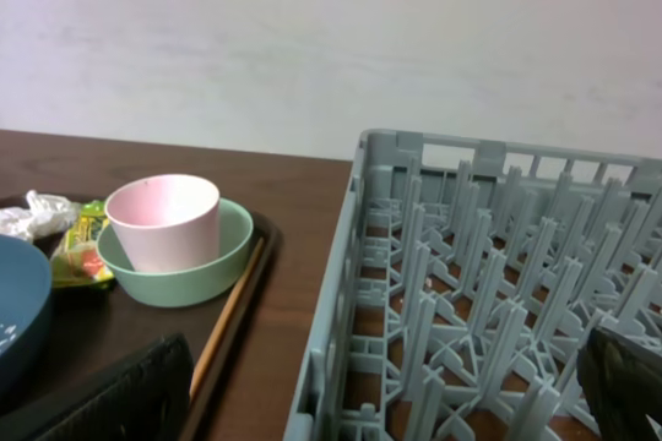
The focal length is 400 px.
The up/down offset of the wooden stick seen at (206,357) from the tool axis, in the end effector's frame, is 131 mm down.
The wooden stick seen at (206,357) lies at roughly 275 mm from the camera.
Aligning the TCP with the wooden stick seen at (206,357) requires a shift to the left.
